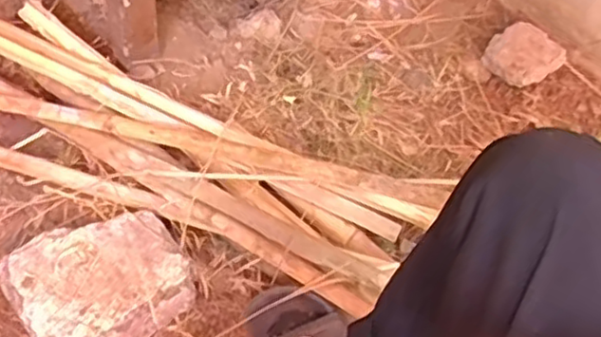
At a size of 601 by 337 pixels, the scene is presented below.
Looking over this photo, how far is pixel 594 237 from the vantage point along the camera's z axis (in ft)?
1.322

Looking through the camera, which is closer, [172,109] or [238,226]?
[238,226]

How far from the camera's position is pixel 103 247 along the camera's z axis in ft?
2.622

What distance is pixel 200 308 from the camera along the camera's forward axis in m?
0.835

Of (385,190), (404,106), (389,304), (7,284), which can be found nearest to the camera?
(389,304)

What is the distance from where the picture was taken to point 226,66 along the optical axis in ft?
3.463

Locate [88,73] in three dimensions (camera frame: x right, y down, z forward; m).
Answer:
(-0.306, -0.137, 0.955)

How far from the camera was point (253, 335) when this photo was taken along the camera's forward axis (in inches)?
31.18

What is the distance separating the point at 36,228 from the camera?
2.891 ft

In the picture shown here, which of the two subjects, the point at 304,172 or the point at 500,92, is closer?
the point at 304,172

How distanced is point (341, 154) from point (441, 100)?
190 millimetres

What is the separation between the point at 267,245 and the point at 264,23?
0.430 meters

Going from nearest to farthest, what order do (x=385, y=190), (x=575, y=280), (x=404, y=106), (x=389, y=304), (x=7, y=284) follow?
1. (x=575, y=280)
2. (x=389, y=304)
3. (x=7, y=284)
4. (x=385, y=190)
5. (x=404, y=106)

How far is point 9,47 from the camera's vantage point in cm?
95.2

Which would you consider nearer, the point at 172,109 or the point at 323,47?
the point at 172,109

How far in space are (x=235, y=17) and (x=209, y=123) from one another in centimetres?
29.5

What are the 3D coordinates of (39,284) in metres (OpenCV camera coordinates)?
(-0.301, 0.133, 0.761)

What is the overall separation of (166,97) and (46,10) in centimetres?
25.7

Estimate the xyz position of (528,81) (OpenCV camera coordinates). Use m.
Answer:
(0.343, -0.132, 1.037)

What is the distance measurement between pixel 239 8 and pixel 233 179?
16.21 inches

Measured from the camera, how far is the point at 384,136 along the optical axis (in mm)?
971

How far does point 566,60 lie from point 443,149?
260 mm

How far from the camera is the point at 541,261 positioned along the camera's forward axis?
410 mm
